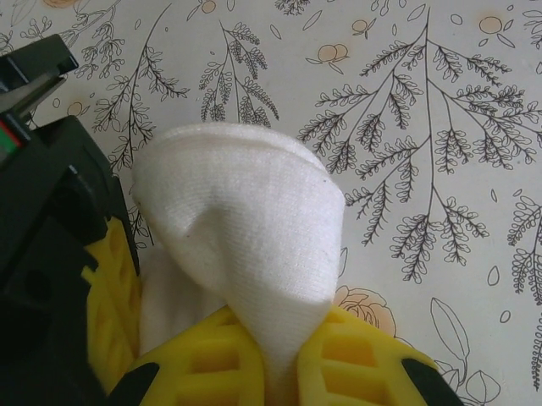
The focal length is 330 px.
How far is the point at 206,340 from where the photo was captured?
0.07 meters

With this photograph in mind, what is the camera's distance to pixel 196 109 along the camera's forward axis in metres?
0.16

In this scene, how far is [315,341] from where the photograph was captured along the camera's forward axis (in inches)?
2.80

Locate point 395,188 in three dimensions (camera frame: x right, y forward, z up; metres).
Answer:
(0.047, 0.128, 0.006)

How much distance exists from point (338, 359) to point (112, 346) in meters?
0.05

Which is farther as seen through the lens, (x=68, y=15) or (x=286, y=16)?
(x=68, y=15)

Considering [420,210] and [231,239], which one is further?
[420,210]

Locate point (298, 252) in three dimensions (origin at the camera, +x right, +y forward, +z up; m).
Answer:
(0.005, 0.070, -0.010)

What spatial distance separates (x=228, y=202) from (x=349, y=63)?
4.38 inches

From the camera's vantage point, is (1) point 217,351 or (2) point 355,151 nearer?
(1) point 217,351

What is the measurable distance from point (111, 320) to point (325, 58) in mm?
135

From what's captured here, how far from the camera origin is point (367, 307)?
0.12m

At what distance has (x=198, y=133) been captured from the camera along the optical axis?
70 mm

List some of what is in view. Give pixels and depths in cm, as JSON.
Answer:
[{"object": "cream sock", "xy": [246, 221], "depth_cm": 6.8}]

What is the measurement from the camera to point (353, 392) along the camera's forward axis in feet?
0.20

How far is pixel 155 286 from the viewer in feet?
0.39

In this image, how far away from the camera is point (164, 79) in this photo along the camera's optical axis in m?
0.17

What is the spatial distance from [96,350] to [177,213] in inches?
1.30
